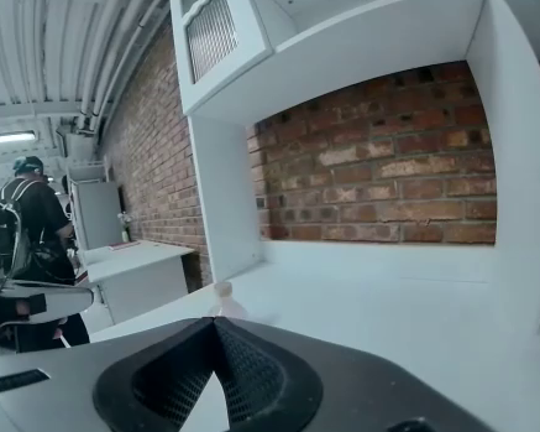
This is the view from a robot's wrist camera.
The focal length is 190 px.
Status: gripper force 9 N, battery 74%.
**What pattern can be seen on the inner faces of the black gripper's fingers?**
They have a fine, grid-like texture of small bumps.

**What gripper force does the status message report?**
9 N

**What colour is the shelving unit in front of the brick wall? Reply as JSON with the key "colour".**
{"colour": "white"}

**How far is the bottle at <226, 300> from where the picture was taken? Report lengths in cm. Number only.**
28

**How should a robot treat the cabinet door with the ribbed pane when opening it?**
Gently, without striking the pane

